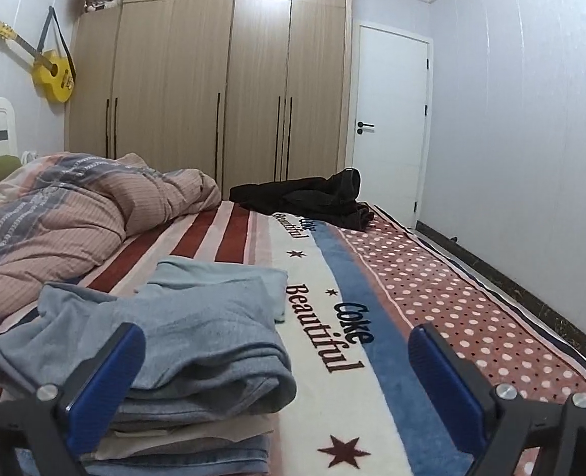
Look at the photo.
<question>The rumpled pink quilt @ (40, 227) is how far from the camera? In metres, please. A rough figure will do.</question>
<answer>0.6</answer>
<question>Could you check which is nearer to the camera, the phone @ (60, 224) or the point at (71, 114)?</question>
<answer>Not found.</answer>
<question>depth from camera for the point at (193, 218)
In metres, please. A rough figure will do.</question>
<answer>1.2</answer>
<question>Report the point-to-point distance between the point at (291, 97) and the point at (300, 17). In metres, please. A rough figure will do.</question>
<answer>0.6</answer>
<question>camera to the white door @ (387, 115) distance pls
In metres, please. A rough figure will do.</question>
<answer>2.8</answer>
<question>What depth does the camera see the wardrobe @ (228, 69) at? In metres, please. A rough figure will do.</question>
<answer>1.9</answer>
